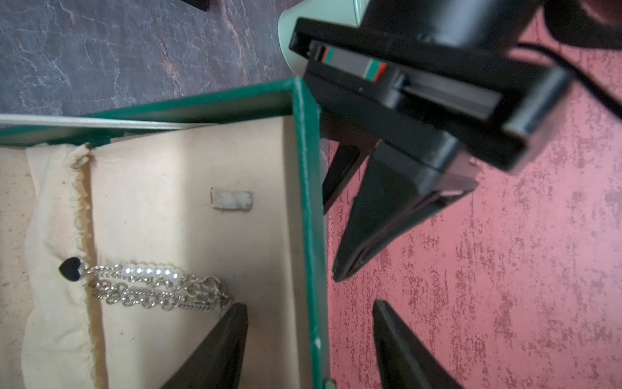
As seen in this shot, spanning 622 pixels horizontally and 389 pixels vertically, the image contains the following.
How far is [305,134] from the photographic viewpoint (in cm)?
7.3

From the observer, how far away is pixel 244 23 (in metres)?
0.31

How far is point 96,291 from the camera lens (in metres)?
0.11

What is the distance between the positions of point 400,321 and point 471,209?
39.7 cm

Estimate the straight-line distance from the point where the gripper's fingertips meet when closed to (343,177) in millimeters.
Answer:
77

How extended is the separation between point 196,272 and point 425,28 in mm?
126

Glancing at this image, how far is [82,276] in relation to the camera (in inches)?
4.34

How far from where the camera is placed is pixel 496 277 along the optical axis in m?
0.36

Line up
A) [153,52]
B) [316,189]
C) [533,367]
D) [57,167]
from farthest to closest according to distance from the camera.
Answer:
[533,367], [153,52], [57,167], [316,189]

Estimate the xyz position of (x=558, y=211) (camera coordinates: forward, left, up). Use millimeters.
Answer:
(324, -376, -30)

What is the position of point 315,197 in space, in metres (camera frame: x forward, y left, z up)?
(0.079, -0.003, -0.002)

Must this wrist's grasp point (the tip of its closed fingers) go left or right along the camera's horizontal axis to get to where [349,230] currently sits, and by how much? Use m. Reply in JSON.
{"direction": "right", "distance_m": 0.018}

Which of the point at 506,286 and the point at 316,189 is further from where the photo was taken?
the point at 506,286

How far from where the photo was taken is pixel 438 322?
0.41 m

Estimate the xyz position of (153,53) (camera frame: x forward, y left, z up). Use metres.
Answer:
(0.216, 0.152, 0.127)

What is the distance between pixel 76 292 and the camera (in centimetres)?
11.1

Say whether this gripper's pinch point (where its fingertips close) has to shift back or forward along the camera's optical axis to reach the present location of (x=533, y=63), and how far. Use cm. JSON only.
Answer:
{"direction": "back", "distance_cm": 4.9}

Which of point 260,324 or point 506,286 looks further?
point 506,286

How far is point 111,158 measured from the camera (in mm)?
107

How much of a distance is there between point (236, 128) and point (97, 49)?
192 millimetres

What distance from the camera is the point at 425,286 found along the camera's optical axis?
1.394ft

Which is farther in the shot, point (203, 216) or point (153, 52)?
point (153, 52)

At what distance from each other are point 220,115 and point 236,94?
0.02 metres

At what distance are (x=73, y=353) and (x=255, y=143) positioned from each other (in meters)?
0.14

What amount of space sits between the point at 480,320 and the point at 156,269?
0.49 meters

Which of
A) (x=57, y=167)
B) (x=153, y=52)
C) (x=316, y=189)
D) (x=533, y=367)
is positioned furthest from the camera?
(x=533, y=367)

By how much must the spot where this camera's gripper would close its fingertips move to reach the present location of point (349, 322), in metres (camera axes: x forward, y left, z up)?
(0.421, -0.099, -0.241)
